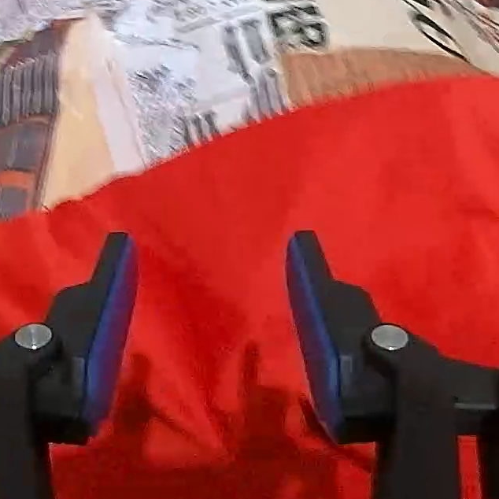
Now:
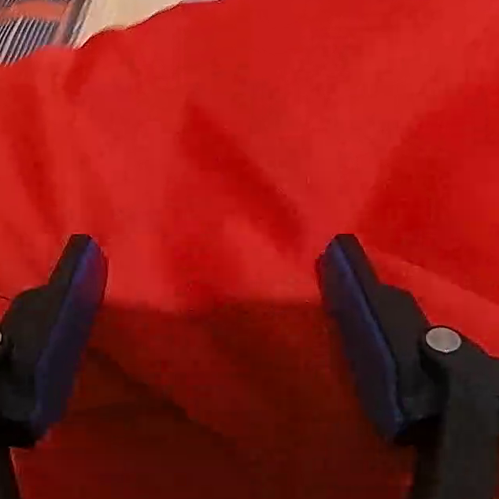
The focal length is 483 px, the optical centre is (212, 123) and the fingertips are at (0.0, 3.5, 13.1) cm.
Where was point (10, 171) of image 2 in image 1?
[21, 294]
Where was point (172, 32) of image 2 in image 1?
[112, 198]
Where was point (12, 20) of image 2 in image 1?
out of view
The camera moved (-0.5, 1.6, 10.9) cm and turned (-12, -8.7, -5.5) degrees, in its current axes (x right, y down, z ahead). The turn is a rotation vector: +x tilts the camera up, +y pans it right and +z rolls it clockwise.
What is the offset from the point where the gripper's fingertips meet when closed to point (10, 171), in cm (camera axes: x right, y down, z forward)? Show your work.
Same point in image 1: (21, 294)
Lens distortion: too large to triangulate
Estimated depth ~ 13.6 cm
Right of the camera ~ -6.1 cm
Down from the camera ~ 1.4 cm
From the fingertips = (right, down, depth) - fingertips = (-6.1, 1.4, 13.6) - (0.0, 3.5, 13.1) = (-6.1, -2.1, 0.5) cm
Between the fingers? no
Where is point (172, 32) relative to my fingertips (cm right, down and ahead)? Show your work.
Same point in image 1: (112, 198)
Lens distortion: too large to triangulate
Estimated depth ~ 16.9 cm
Right of the camera = (x - centre x) * depth / focal length = (172 - 212) * 16.9 / 483 = -1.4 cm
Down from the camera = (y - centre y) * depth / focal length = (32 - 123) * 16.9 / 483 = -3.2 cm
From the fingertips = (right, down, depth) - fingertips = (-1.4, -3.2, 16.9) - (0.0, 3.5, 13.1) = (-1.4, -6.7, 3.8) cm
Between the fingers? no
